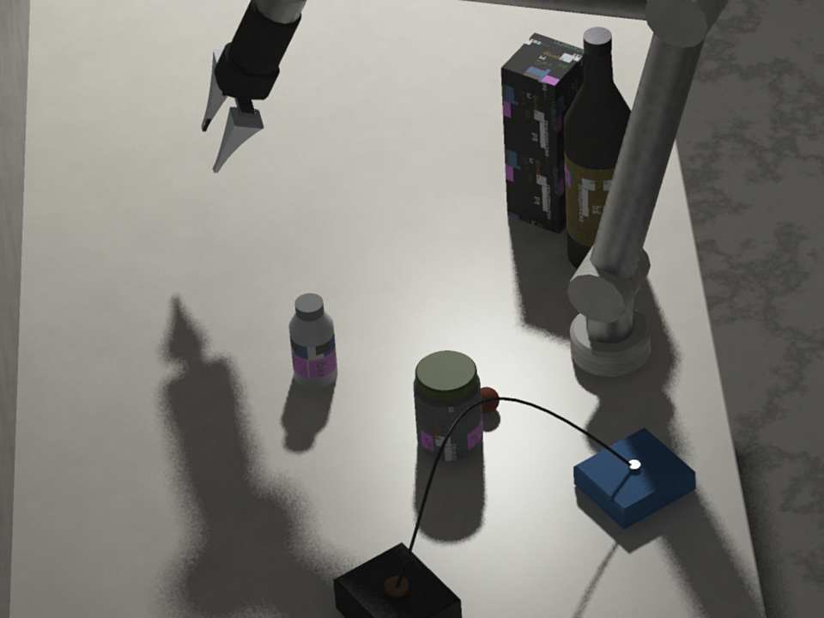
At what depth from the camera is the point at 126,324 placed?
3763 mm

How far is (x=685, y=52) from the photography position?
131.77 inches

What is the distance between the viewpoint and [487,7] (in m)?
4.153

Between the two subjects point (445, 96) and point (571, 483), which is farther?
point (445, 96)

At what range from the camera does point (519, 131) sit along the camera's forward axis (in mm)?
3769

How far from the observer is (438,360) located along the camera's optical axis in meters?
3.543

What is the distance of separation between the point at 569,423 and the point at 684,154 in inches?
64.24

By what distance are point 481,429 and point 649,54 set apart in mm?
451

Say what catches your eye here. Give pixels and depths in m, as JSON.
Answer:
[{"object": "box", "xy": [538, 128], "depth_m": 3.749}]

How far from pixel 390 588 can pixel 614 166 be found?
57.1 centimetres

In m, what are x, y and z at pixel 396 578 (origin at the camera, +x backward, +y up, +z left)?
(-3.390, -0.264, 0.016)

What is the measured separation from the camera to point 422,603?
336.9 centimetres

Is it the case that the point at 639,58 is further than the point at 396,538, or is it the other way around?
the point at 639,58

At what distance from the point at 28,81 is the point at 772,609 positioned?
1146mm

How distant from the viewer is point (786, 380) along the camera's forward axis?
466.5 cm

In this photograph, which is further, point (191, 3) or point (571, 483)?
point (191, 3)

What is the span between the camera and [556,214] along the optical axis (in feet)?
12.524

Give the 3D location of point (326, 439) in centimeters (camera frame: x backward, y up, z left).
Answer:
(-361.3, -13.6, 8.9)
